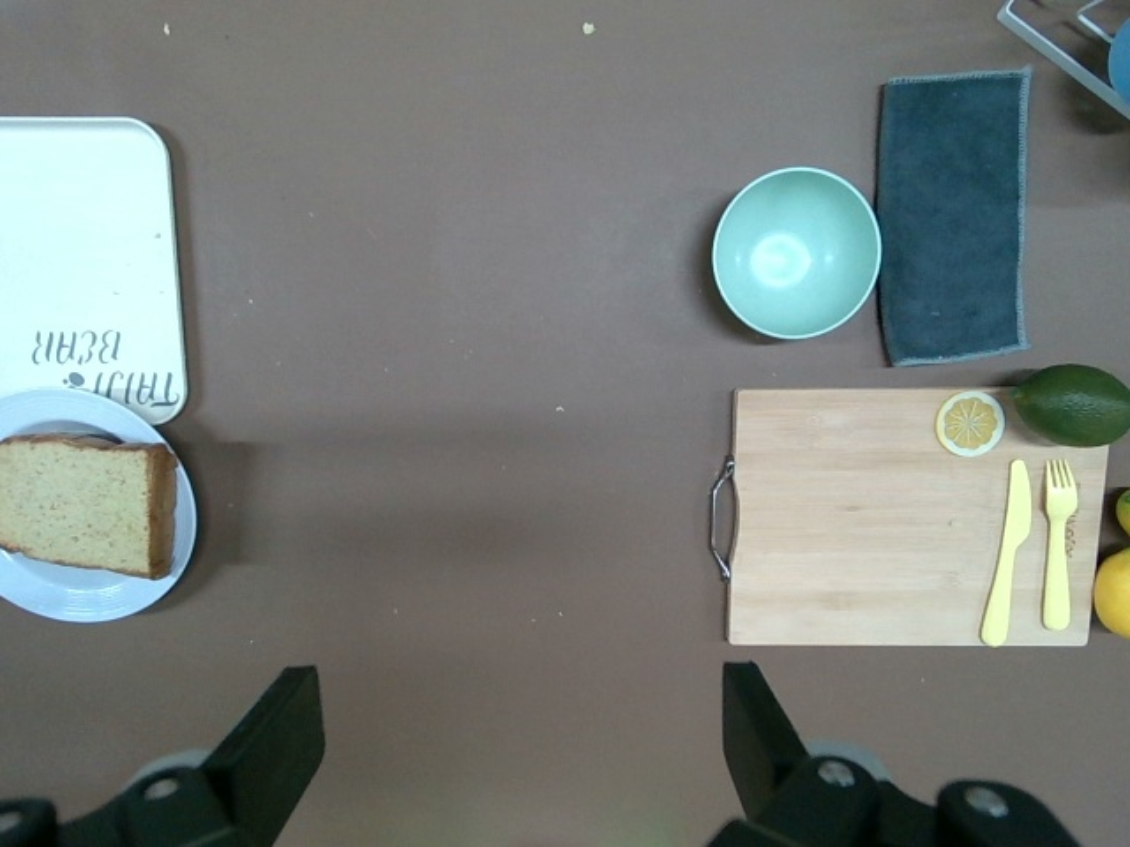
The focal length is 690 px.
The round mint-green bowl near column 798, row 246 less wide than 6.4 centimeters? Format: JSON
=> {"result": false}
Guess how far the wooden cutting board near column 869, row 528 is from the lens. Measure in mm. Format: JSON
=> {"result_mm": 611}
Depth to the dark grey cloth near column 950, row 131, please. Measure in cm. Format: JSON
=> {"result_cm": 56.6}
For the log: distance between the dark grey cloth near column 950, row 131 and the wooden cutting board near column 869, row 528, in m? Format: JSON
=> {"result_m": 0.345}
